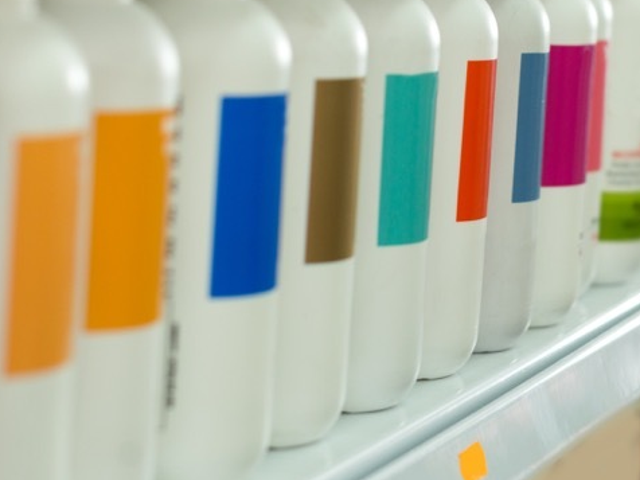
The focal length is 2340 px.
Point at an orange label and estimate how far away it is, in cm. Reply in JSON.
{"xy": [41, 256], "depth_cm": 71.1}
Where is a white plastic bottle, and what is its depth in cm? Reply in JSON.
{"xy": [117, 213], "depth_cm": 76.0}
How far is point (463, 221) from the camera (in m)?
0.98
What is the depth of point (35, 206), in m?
0.71
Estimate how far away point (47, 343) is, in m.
0.72
